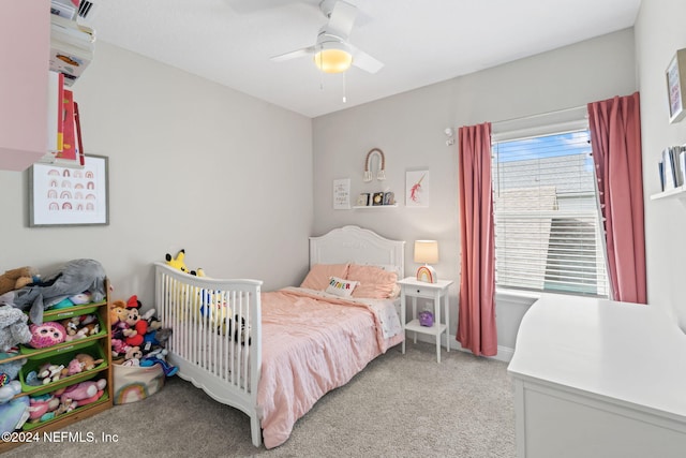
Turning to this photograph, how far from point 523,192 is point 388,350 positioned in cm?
190

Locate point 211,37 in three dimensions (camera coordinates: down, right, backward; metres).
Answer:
(-1.40, -0.96, -2.34)

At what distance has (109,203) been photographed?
2.42 metres

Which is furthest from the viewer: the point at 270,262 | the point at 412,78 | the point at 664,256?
the point at 270,262

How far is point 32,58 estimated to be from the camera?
42 centimetres

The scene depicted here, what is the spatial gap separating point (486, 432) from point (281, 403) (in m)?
1.22

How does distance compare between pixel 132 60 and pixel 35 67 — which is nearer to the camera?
pixel 35 67

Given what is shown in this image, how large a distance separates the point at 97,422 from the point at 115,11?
8.51 ft

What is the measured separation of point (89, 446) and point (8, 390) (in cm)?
53

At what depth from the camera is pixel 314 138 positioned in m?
4.18

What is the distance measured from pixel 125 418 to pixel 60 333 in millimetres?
673

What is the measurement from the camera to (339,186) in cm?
393

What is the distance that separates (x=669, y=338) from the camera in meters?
1.29

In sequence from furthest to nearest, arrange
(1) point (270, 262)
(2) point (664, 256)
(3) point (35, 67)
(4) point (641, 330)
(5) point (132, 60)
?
(1) point (270, 262) → (5) point (132, 60) → (2) point (664, 256) → (4) point (641, 330) → (3) point (35, 67)

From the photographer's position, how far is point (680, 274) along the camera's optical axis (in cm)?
141

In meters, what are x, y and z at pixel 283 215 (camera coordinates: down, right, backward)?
(-0.17, -0.70, -3.80)

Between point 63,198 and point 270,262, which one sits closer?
point 63,198

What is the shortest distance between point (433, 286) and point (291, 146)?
235 cm

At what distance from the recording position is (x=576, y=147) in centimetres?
257

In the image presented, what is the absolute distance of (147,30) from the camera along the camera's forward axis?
7.41 feet

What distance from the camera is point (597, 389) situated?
0.91 meters

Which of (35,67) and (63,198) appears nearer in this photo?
(35,67)

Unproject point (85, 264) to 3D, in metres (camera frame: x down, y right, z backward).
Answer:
(0.23, -1.70, -2.12)
